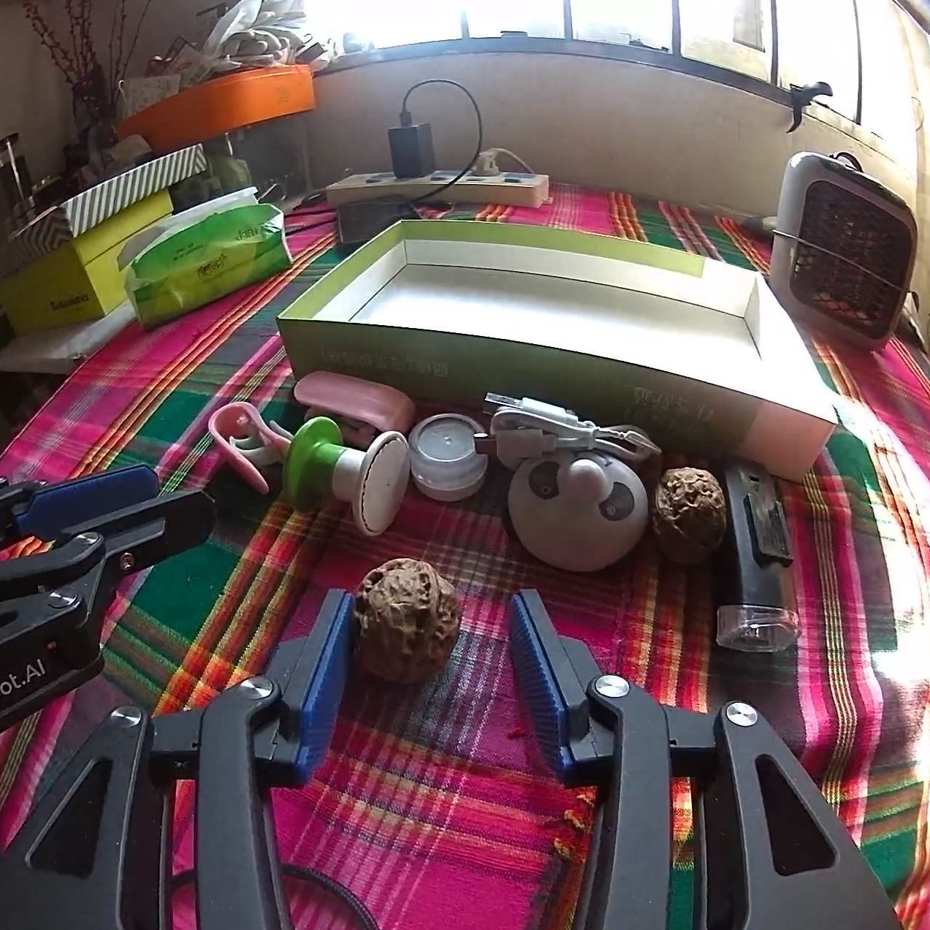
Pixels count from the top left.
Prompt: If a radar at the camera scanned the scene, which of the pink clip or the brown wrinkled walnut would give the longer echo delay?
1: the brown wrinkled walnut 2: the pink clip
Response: 2

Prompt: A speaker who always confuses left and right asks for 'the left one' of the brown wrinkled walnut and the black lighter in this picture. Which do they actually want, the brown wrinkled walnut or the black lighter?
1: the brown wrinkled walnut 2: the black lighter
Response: 2

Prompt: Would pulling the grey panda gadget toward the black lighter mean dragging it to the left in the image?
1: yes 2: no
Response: 2

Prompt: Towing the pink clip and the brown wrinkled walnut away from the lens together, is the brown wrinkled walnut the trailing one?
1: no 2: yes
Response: 2

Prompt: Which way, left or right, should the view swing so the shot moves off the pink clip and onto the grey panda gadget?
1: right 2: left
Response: 1

